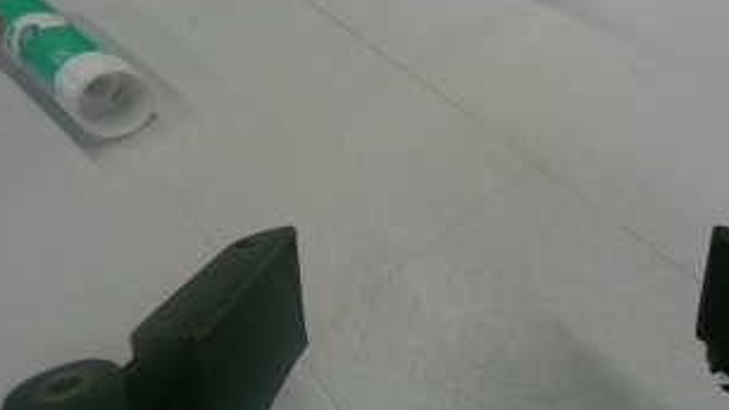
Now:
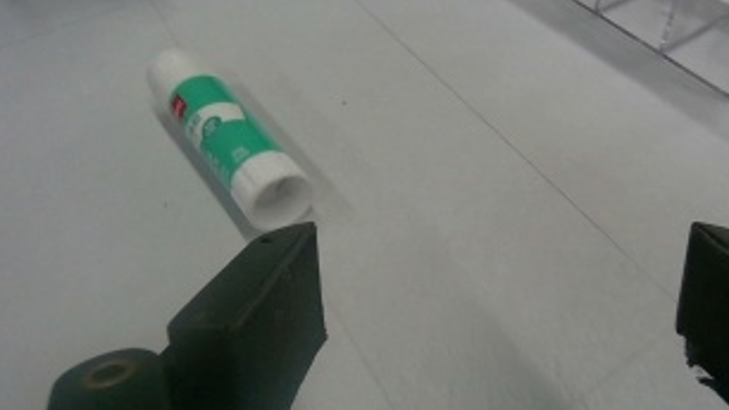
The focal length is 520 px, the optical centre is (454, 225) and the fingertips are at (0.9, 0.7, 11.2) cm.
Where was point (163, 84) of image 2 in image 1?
out of view
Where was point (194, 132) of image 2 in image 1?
[10, 44]
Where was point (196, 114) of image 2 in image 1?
[11, 25]
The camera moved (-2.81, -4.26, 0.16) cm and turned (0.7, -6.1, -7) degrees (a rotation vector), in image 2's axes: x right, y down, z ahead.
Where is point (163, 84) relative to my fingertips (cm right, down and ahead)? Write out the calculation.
Match in image 1: out of view, so can't triangulate
Estimated depth ≈ 20.7 cm
Right of the camera = (x − centre x) × depth ÷ focal length = (163 − 454) × 20.7 ÷ 520 = -11.6 cm
Down from the camera = (y − centre y) × depth ÷ focal length = (84 − 225) × 20.7 ÷ 520 = -5.6 cm
From the fingertips = (right, down, depth) − fingertips = (-11.6, -5.6, 20.7) − (0.9, 0.7, 11.2) = (-12.5, -6.3, 9.5) cm
Between the fingers? no
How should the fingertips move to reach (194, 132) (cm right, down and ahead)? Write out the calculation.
Match in image 1: (10, 44)
Lens distortion: small
With the camera's turn undone = (10, 44) rotated by (-0.7, 6.1, 7) degrees = (122, 19)
Disparity in y = 19 − 132 = -113 px
Pixels from centre = 19 − 225 = -206 px
Depth = (focal length × move down − pixels from centre × move ahead) ÷ disparity = (520 × (-4.26) − (-206) × 0.16) ÷ (-113) = (-2215.2 − (-32.96)) ÷ (-113) = -2182.24 ÷ (-113) = 19.3 cm
Right of the camera = (x − centre x) × depth ÷ focal length = (194 − 454) × 19.3 ÷ 520 = -9.7 cm
Down from the camera = (y − centre y) × depth ÷ focal length = (132 − 225) × 19.3 ÷ 520 = -3.5 cm
From the fingertips = (right, down, depth) − fingertips = (-9.7, -3.5, 19.3) − (0.9, 0.7, 11.2) = (-10.6, -4.2, 8.1) cm
Between the fingers? no
